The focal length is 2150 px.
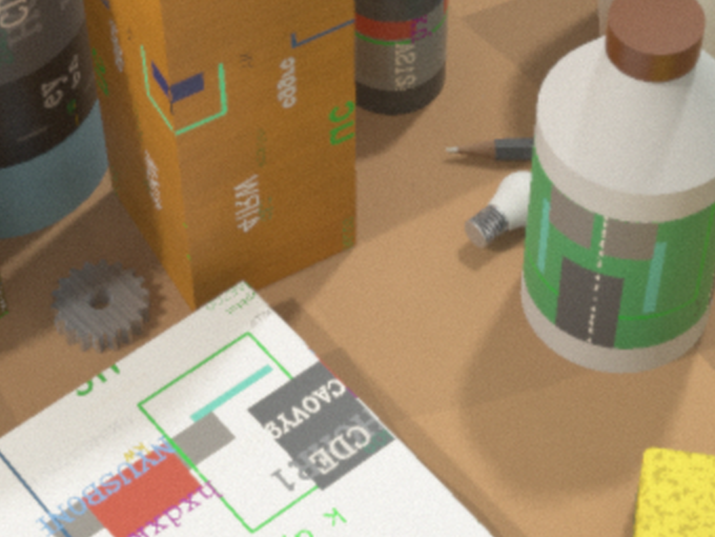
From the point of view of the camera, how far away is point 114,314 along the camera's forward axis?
0.766 metres

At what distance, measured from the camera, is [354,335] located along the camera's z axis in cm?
77.1

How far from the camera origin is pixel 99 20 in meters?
0.718

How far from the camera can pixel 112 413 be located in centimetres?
72.4
